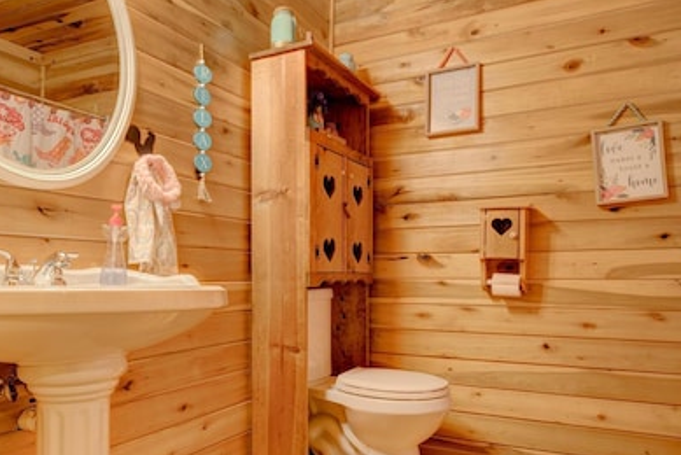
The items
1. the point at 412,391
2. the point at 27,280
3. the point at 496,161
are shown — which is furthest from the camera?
the point at 496,161

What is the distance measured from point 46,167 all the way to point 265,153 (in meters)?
0.88

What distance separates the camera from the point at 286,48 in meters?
2.09

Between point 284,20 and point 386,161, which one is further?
point 386,161

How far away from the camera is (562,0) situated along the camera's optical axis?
2364mm

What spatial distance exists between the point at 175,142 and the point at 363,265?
3.27ft

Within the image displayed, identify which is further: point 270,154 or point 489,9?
point 489,9

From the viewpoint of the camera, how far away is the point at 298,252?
2.02 metres

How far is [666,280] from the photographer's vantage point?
6.88 ft

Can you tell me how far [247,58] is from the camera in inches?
85.5

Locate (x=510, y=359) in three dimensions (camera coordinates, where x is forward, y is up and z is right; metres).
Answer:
(2.29, -0.56, 0.71)

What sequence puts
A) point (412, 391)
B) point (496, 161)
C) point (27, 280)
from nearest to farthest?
point (27, 280) → point (412, 391) → point (496, 161)

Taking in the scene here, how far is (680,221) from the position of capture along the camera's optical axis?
6.89 feet

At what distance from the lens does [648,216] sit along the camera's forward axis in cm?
214

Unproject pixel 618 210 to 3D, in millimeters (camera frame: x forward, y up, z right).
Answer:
(2180, 59, 1078)

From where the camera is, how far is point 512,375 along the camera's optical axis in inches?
89.7

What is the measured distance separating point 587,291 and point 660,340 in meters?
0.31

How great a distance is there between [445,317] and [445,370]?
233 millimetres

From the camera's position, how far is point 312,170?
206 centimetres

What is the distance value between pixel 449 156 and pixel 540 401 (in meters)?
1.11

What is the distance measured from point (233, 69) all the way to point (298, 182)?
50 cm

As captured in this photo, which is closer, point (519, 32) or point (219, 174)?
point (219, 174)

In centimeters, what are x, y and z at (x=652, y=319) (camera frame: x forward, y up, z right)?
(211, -35, 118)
